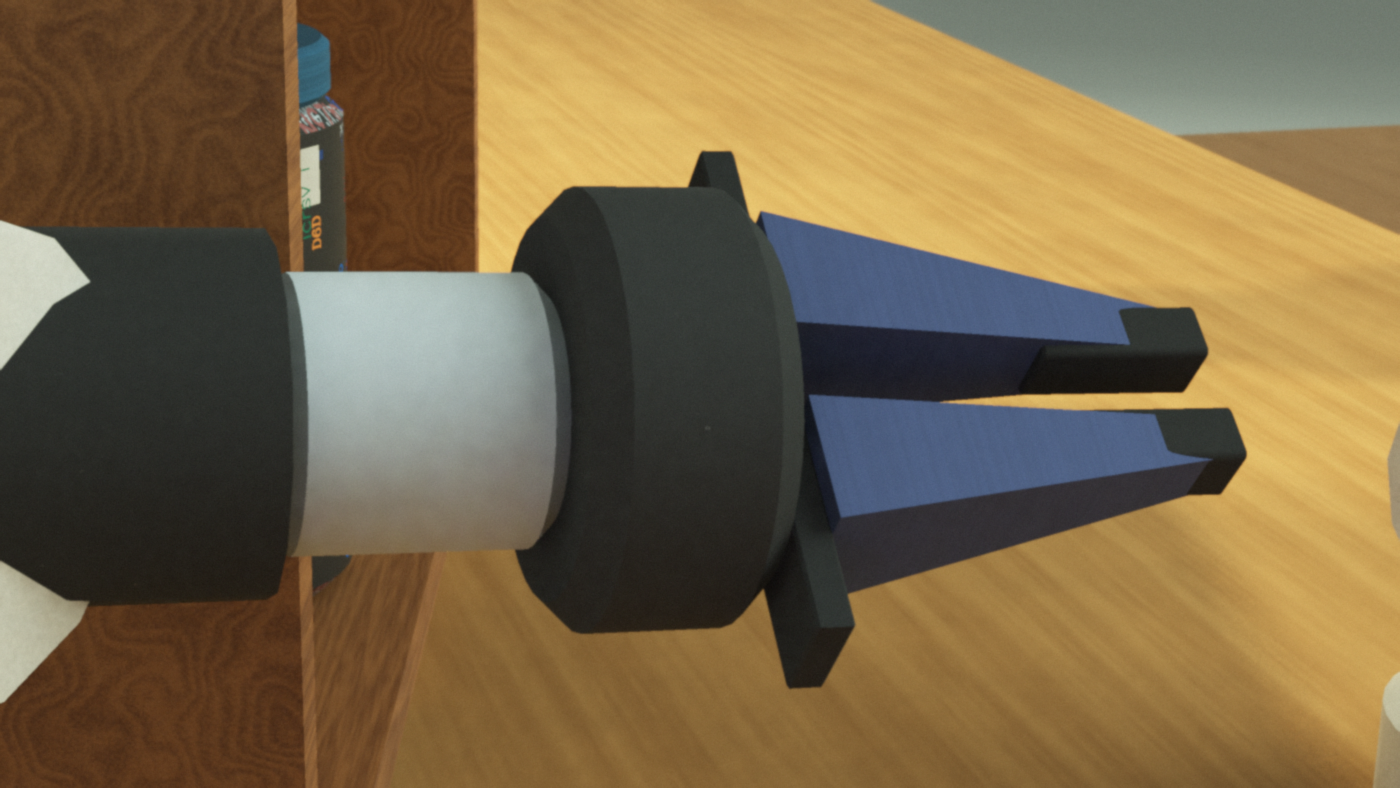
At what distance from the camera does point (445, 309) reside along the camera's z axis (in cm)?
36.7

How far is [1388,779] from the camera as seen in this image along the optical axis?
0.579 metres

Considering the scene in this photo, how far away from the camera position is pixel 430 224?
82.9cm

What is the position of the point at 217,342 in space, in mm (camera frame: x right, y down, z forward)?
(-65, -7, 347)

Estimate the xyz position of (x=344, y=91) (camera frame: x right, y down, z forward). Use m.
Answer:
(-0.113, -0.096, 0.815)

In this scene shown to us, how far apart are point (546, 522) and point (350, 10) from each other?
1.523 feet

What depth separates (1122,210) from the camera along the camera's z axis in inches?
46.52

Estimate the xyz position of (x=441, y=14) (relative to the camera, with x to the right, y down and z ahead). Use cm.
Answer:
(-8.1, -12.0, 80.8)

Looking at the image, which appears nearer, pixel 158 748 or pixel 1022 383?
pixel 1022 383

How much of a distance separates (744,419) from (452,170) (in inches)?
18.79

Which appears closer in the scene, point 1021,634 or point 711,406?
point 711,406

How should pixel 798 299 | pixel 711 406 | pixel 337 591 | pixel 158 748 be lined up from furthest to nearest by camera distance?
pixel 337 591 > pixel 158 748 > pixel 798 299 > pixel 711 406

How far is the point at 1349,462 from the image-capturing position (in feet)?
2.774

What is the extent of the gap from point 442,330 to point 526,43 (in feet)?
4.028

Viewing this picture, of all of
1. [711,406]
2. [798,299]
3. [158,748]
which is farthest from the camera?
[158,748]

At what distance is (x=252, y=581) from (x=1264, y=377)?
2.085 ft

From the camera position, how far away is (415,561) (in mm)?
703

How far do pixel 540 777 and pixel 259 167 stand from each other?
23.0 cm

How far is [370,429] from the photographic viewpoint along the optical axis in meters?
0.357

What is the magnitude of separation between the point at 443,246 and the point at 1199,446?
459 mm

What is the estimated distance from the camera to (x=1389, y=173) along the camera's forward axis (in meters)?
5.391

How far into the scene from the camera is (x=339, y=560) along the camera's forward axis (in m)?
0.676
